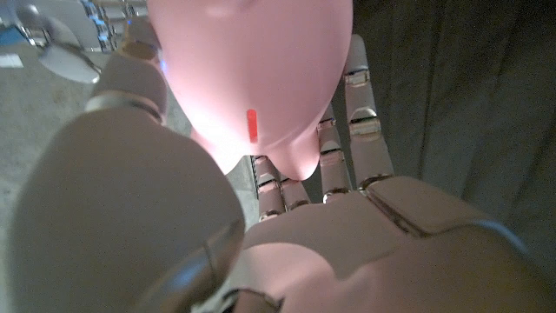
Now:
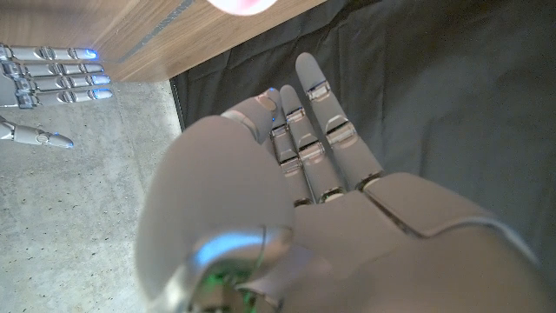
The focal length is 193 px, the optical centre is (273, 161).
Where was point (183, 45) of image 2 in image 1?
out of view
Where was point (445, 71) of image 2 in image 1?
out of view
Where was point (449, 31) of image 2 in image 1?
out of view
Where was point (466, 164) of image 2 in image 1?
out of view
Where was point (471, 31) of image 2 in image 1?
out of view
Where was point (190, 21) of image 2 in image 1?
out of view
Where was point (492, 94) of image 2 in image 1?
out of view
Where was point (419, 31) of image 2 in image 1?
out of view
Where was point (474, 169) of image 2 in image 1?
out of view
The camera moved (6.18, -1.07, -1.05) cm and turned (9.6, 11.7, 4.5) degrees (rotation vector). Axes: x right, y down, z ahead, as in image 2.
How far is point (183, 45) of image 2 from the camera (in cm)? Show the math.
In image 1: out of view, so can't triangulate
Estimated depth: about 59.0 cm
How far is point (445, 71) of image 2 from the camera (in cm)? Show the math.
In image 1: out of view, so can't triangulate
Estimated depth: about 41.0 cm
